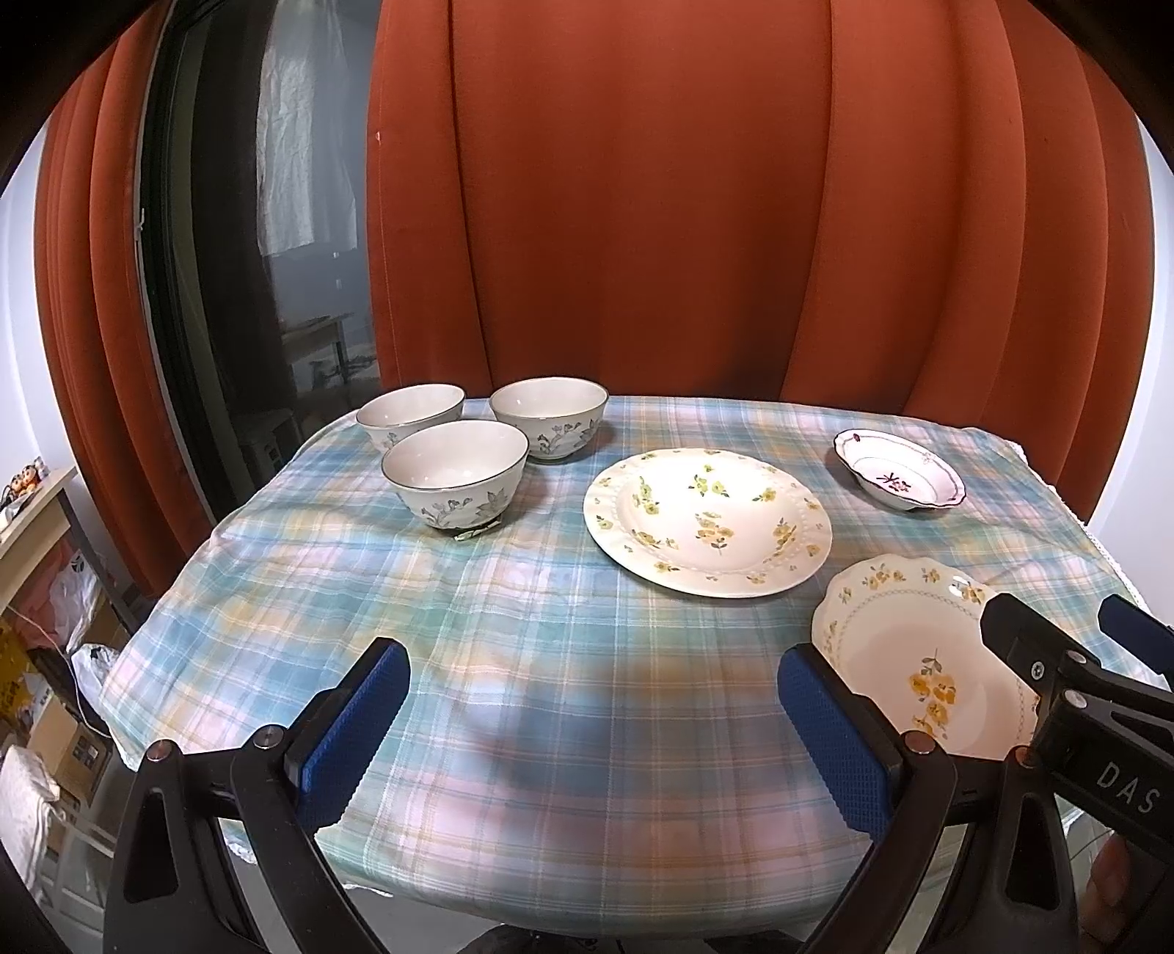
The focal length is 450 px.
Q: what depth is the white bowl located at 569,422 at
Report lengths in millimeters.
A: 447 mm.
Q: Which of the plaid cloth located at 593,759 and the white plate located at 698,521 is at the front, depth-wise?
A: The plaid cloth.
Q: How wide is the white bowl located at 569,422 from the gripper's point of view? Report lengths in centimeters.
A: 10.3 cm.
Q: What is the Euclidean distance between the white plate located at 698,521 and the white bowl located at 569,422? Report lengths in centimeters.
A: 16.2 cm.
